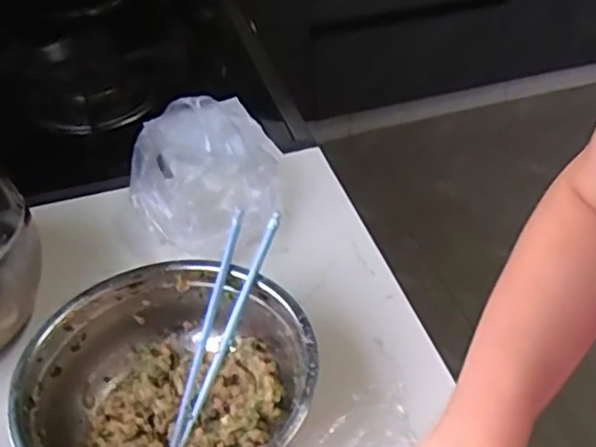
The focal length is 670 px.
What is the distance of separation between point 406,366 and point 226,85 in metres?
1.71

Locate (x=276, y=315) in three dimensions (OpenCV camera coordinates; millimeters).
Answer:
(-18, 79, 567)

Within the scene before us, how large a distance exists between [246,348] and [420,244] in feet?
5.03

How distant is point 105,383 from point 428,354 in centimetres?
29.4

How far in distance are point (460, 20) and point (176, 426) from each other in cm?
186.8

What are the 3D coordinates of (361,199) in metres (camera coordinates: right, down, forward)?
(0.203, -0.074, 2.155)

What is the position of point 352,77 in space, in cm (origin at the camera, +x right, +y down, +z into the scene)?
(18.1, -47.6, 222.8)

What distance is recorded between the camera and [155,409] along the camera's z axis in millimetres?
566

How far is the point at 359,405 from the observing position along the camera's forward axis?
22.43 inches

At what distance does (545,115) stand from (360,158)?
2.233 ft

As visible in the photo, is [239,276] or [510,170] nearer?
[239,276]

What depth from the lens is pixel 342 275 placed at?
2.246 ft

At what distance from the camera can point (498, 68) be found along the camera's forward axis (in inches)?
92.58

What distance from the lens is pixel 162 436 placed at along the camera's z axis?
55.2 cm

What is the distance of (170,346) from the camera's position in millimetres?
624

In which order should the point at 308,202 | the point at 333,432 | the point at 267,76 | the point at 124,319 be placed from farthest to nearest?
the point at 267,76 > the point at 308,202 > the point at 124,319 > the point at 333,432

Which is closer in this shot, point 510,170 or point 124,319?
point 124,319

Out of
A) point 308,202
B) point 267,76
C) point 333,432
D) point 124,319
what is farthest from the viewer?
point 267,76

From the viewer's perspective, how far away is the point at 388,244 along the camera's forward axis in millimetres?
2071

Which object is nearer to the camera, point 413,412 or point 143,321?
point 413,412

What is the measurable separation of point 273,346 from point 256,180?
0.747 feet

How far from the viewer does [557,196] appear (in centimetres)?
42.4

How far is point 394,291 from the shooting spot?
0.67 m
